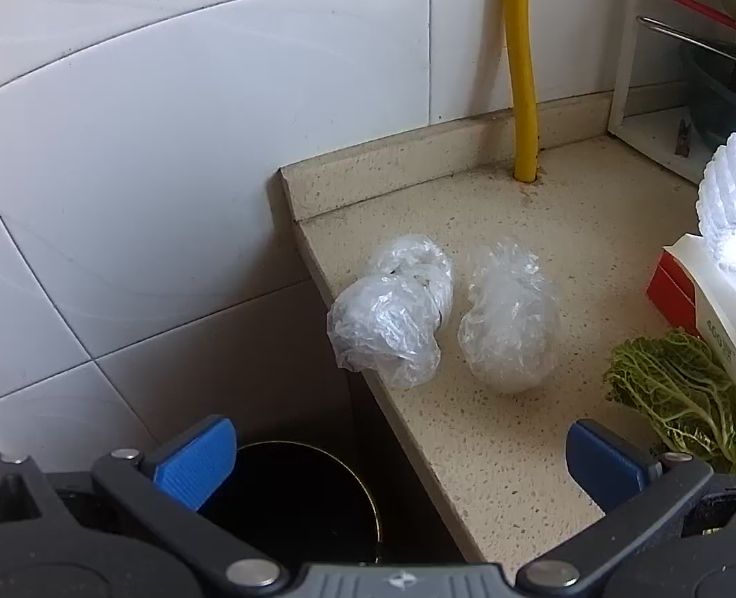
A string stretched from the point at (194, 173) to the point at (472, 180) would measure 21.4 centimetres.
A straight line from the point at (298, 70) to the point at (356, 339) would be 18.7 centimetres long.
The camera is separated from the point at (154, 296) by 38.4 centimetres.
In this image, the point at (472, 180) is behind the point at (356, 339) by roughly 15.8 centimetres.
